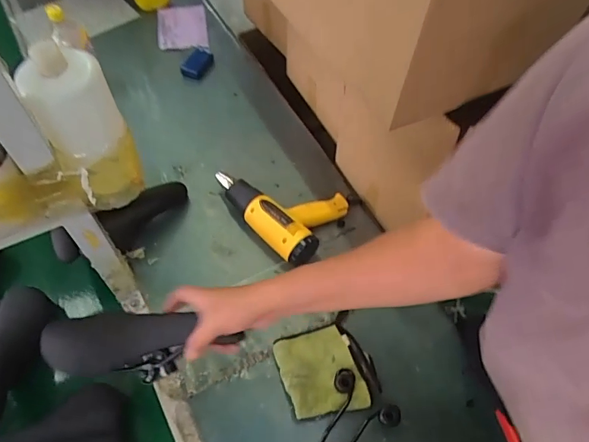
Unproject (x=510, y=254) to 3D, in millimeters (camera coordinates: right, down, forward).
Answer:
(163, 27, 341)

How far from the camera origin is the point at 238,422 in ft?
2.365

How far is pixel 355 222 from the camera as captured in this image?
94.4cm

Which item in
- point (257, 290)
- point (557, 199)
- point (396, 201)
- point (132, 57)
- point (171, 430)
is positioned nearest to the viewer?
point (557, 199)

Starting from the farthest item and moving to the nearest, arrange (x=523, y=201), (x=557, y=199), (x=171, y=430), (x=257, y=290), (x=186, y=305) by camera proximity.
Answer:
(x=171, y=430) → (x=186, y=305) → (x=257, y=290) → (x=523, y=201) → (x=557, y=199)

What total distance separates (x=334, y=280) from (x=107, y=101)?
0.368 meters

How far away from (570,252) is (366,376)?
541 millimetres

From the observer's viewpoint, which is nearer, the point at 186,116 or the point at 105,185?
the point at 105,185

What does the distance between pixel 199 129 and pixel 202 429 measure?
0.790 meters

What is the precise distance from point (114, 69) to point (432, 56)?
92.5 centimetres

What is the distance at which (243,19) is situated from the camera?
56.65 inches

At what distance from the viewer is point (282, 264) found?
880 millimetres

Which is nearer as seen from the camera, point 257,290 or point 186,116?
point 257,290

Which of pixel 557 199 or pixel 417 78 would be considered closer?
pixel 557 199

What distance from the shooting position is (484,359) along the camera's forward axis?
0.488 meters

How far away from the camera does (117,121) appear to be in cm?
60.5

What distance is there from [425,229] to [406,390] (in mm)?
375

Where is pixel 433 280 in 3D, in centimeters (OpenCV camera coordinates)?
(15.7, 6.9, 50.3)

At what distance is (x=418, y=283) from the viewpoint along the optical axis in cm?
50.8

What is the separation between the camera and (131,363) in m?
0.571

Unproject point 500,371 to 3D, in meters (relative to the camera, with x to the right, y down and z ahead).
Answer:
(0.204, 0.149, 0.434)

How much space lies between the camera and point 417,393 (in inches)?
29.66

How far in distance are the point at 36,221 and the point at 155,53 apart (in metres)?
0.796
